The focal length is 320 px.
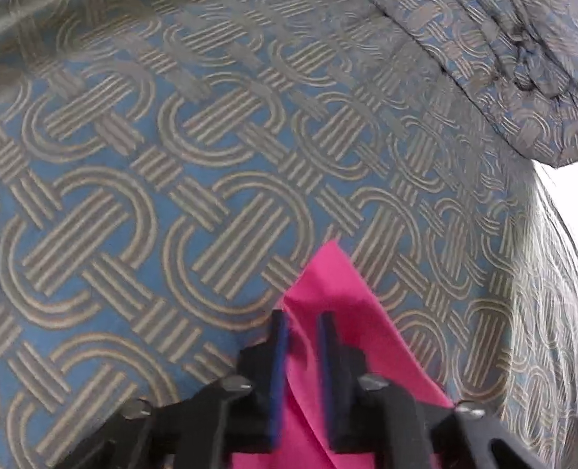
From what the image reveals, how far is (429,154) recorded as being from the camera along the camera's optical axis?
0.841 ft

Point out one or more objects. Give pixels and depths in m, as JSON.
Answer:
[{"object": "pants", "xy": [341, 287], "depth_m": 0.136}]

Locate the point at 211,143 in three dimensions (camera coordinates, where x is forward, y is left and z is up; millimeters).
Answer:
(173, 44, 52)

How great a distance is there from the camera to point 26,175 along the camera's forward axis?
0.399 feet

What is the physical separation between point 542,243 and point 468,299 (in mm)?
210

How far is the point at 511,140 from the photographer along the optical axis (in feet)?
1.200

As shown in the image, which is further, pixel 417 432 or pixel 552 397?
pixel 552 397

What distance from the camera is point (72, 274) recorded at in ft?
0.387

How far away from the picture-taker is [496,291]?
0.223 m

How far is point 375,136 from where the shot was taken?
23.5cm

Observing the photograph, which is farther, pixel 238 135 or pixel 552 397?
pixel 552 397

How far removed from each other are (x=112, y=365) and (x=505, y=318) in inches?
10.39

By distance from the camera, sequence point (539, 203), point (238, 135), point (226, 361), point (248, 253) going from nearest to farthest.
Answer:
point (226, 361) → point (248, 253) → point (238, 135) → point (539, 203)

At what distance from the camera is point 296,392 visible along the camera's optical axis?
11.6cm

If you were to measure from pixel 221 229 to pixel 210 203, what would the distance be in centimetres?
1.5

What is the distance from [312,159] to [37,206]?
16.0cm

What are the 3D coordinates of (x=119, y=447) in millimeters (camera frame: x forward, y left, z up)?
(51, 37, -46)

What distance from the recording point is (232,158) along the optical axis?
0.573ft
